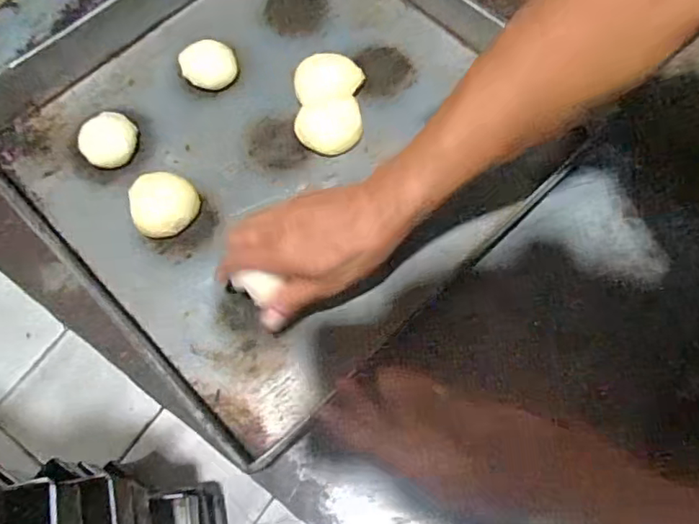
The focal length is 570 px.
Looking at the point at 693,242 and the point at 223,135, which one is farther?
the point at 223,135

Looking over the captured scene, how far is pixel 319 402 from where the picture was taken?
48.1 cm

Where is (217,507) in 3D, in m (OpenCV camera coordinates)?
(-0.240, 0.449, 1.048)

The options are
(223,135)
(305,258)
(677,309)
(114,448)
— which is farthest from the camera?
(114,448)

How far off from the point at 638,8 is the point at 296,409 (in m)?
0.36

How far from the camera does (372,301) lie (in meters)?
0.51

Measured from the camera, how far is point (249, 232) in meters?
0.45

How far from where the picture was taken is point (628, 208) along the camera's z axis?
0.54 m

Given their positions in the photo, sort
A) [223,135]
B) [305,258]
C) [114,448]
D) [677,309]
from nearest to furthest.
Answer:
[305,258] < [677,309] < [223,135] < [114,448]

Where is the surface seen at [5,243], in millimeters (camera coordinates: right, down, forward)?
(-313, -17, 522)

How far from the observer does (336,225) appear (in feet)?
1.38

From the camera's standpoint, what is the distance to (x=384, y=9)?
0.63m

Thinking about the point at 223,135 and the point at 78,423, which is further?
the point at 78,423

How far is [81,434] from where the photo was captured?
3.978 feet

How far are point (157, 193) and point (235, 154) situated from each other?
8.9cm

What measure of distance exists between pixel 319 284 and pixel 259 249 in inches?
2.14

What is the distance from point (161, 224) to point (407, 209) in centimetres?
24.3

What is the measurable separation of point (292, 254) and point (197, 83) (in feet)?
0.86

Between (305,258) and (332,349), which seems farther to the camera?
(332,349)

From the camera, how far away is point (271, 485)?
0.45 m

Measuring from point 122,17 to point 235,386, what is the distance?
413 mm

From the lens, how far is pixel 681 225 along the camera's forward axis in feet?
1.69

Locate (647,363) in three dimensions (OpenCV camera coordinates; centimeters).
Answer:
(24.7, 8.4, 47.5)
